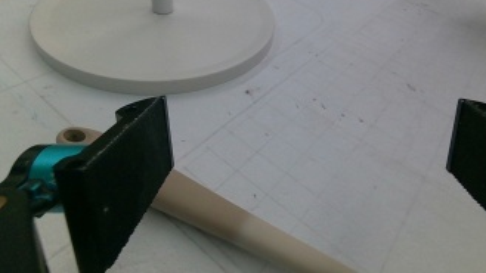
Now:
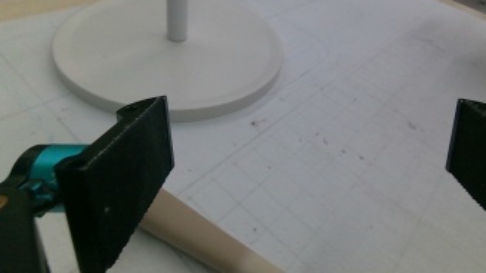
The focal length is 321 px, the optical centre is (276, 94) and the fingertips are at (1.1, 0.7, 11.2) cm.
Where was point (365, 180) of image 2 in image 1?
[367, 142]
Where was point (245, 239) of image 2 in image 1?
[246, 206]
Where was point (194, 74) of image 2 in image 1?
[182, 46]
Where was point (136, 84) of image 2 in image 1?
[123, 59]
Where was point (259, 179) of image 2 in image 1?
[256, 146]
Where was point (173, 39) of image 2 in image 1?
[159, 12]
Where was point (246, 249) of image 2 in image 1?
[247, 215]
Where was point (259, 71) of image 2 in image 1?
[250, 40]
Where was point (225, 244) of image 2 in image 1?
[224, 210]
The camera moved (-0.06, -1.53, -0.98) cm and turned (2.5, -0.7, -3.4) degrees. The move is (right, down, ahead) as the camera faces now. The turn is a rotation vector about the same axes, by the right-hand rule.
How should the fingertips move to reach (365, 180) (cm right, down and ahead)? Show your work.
In image 1: (367, 142)
Lens distortion: small
With the camera's turn undone = (367, 142) rotated by (-2.5, 0.7, 3.4) degrees = (369, 162)
Shift in y = 162 - 180 = -18 px
Pixels from centre = 162 - 94 = 68 px
Depth = (focal length * move down - pixels from centre * move ahead) / shift = (321 * (-1.53) - 68 * (-0.98)) / (-18) = (-491.13 - (-66.64)) / (-18) = -424.49 / (-18) = 23.6 cm
Right of the camera = (x - centre x) * depth / focal length = (365 - 276) * 23.6 / 321 = 6.5 cm
Down from the camera = (y - centre y) * depth / focal length = (180 - 94) * 23.6 / 321 = 6.3 cm
From the fingertips = (right, down, depth) - fingertips = (6.5, 6.3, 23.6) - (1.1, 0.7, 11.2) = (5.4, 5.6, 12.4) cm
Between the fingers? no
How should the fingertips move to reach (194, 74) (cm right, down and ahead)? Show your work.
In image 1: (182, 46)
Lens distortion: small
With the camera's turn undone = (182, 46) rotated by (-2.5, 0.7, 3.4) degrees = (189, 55)
Shift in y = 55 - 74 = -19 px
Pixels from centre = 55 - 94 = -39 px
Depth = (focal length * move down - pixels from centre * move ahead) / shift = (321 * (-1.53) - (-39) * (-0.98)) / (-19) = (-491.13 - 38.22) / (-19) = -529.35 / (-19) = 27.9 cm
Right of the camera = (x - centre x) * depth / focal length = (194 - 276) * 27.9 / 321 = -7.1 cm
Down from the camera = (y - centre y) * depth / focal length = (74 - 94) * 27.9 / 321 = -1.7 cm
From the fingertips = (right, down, depth) - fingertips = (-7.1, -1.7, 27.9) - (1.1, 0.7, 11.2) = (-8.2, -2.4, 16.7) cm
Between the fingers? no
